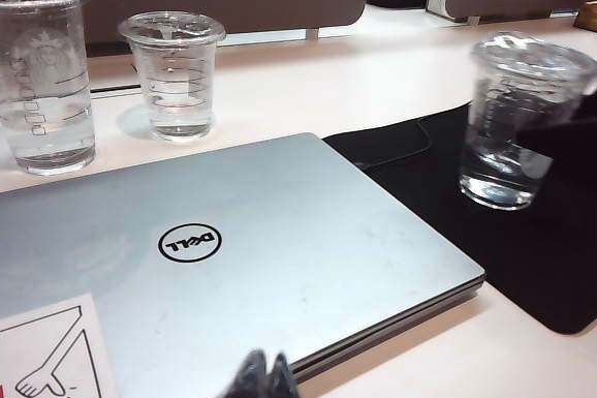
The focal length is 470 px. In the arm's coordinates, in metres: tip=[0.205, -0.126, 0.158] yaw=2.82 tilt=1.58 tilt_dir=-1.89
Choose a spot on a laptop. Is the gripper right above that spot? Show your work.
Laptop: at (210, 257)
Going straight down, the gripper lands: below the image
Error right in the image ≈ -0.054 m
Error up in the image ≈ 0.174 m
Image right, in the arm's axes = (cos(yaw), sin(yaw)) = (cos(2.82), sin(2.82)) = (-0.949, 0.316)
Image up, in the arm's axes = (-sin(yaw), cos(yaw)) = (-0.316, -0.949)
Move = error right · image right + error up · image up = -0.054 · (-0.949, 0.316) + 0.174 · (-0.316, -0.949) = (-0.004, -0.182) m
New position = tip + move = (0.205, -0.126) + (-0.004, -0.182) = (0.201, -0.308) m
Length of the move = √((-0.004)² + (-0.182)²) = 0.182 m
Lined up (within 0.02 m)? 0.182 ≥ 0.02, so no
